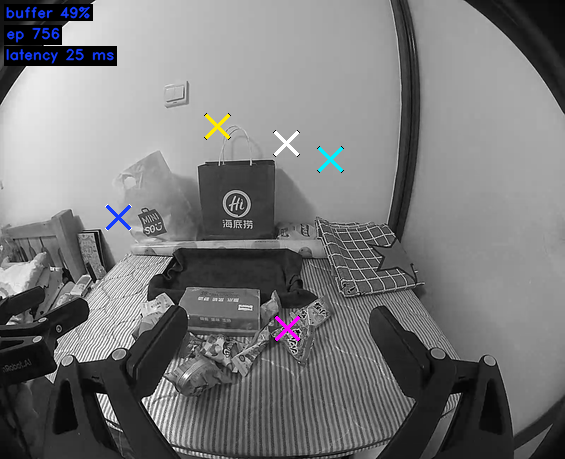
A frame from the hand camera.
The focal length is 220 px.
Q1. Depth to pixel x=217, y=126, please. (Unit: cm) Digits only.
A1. 61.3

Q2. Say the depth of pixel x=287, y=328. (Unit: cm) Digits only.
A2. 35.4

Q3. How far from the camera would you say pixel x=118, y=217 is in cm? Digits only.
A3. 73.8

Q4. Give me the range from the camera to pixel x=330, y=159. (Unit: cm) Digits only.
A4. 68.1

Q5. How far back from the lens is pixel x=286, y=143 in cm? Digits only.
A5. 65.3

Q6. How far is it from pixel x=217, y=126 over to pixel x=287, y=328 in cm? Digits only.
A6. 62.8

